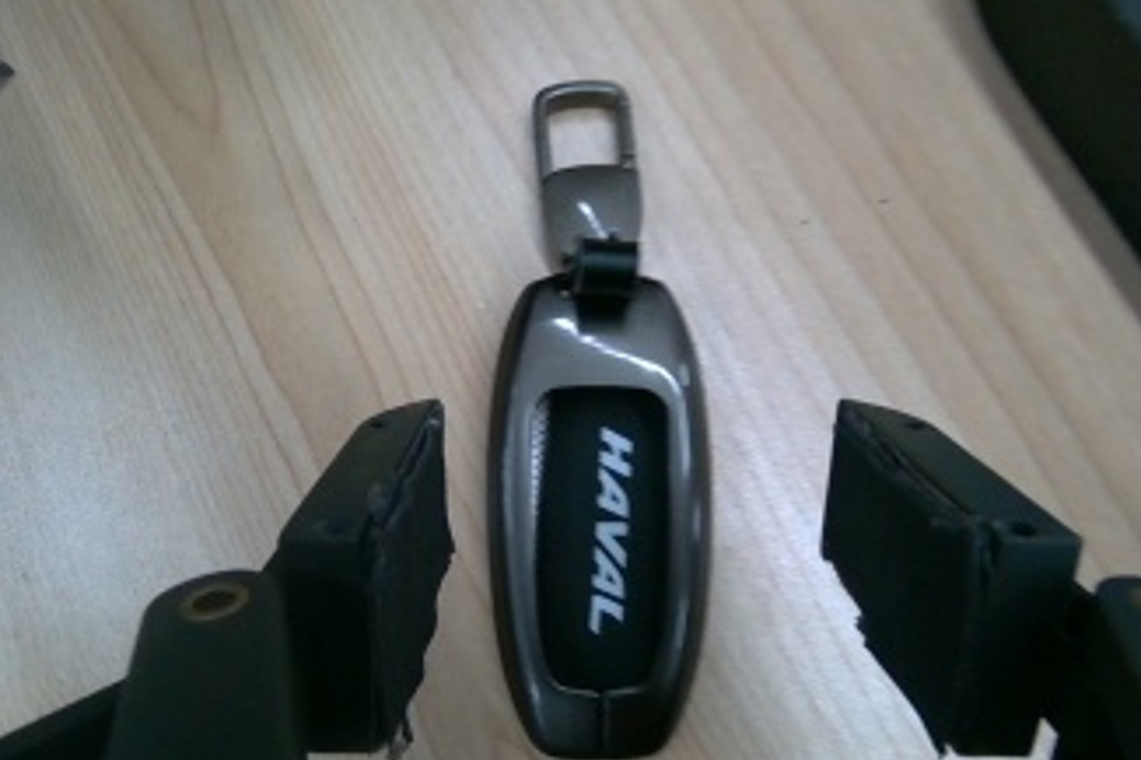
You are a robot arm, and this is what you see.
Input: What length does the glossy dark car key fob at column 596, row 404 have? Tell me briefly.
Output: Looks like 13.7 cm.
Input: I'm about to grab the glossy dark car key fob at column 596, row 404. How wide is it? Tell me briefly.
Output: 3.9 cm wide.
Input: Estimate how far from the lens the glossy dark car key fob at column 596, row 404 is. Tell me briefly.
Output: 14.2 cm from the camera.
